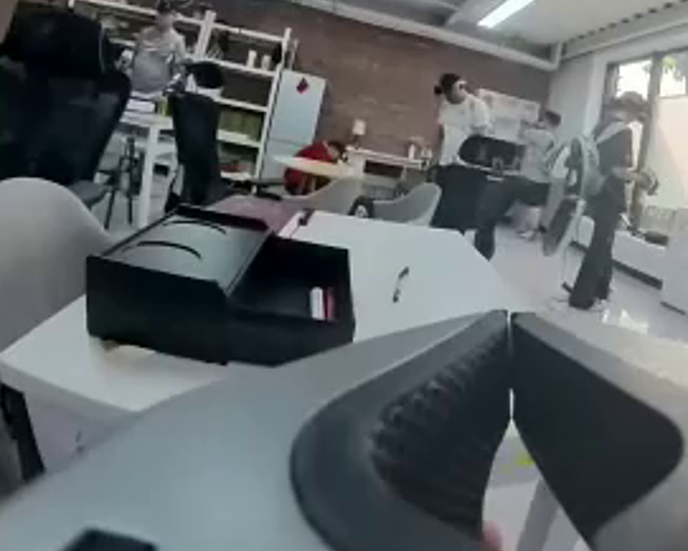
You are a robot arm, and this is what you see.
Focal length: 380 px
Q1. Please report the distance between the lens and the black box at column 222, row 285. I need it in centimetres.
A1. about 41.0 centimetres

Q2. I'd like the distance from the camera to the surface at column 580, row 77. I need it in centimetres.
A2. about 385.7 centimetres

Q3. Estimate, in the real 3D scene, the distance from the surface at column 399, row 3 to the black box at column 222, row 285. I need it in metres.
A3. about 5.076 metres

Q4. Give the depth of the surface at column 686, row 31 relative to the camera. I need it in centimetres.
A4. about 209.4 centimetres

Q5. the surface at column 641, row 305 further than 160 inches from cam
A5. no

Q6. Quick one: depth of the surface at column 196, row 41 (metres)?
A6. about 4.191 metres

